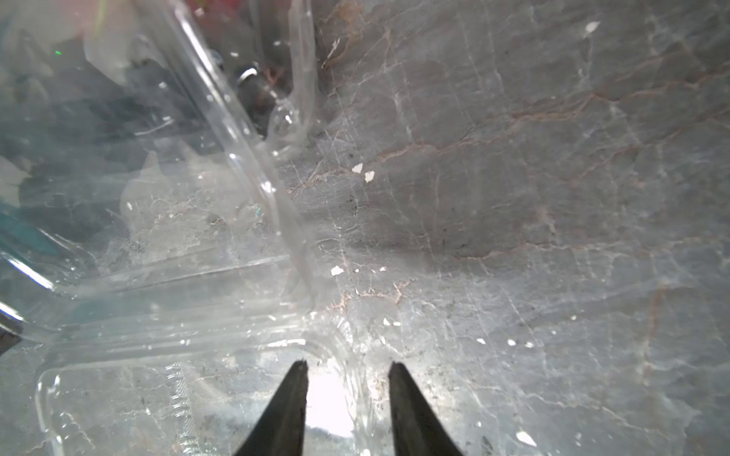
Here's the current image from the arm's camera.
Operator: Test item: indicate whether the container located at <158, 268> is located left or right of the gripper.
[1] left
[2] right
Robot: [1] left
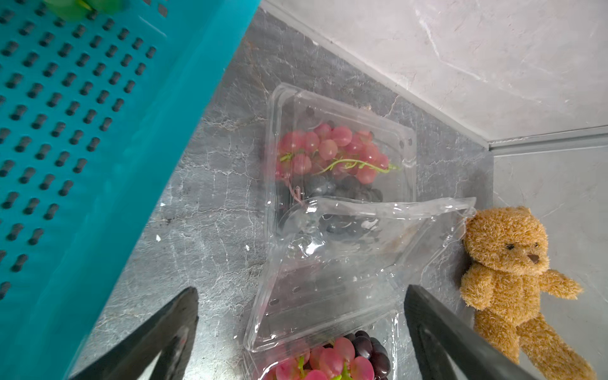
Operator: Test item: indicate whether the teal basket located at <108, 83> is located left or right of the gripper.
[1] right
[2] left
Robot: [2] left
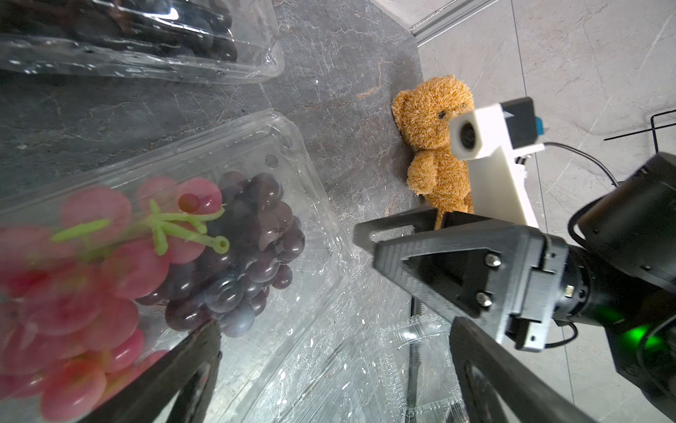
Operator: Test item: indicate whether the teddy bear is located left or right of the gripper.
[1] right
[2] left
Robot: [1] right
